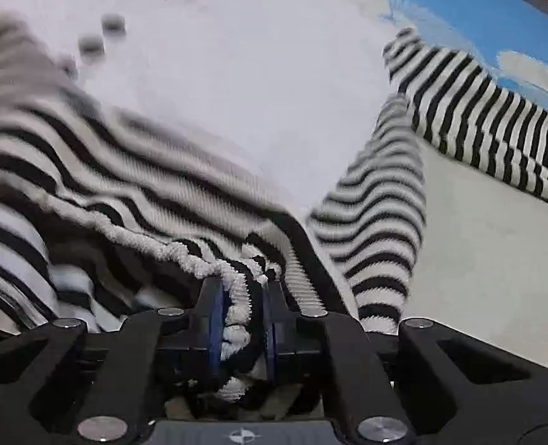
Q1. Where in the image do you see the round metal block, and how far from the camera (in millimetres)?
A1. There isn't a round metal block in this view.

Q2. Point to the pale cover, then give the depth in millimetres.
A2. (533, 325), 293 mm

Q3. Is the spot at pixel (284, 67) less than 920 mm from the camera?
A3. Yes

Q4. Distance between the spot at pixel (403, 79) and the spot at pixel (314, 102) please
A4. 116 mm

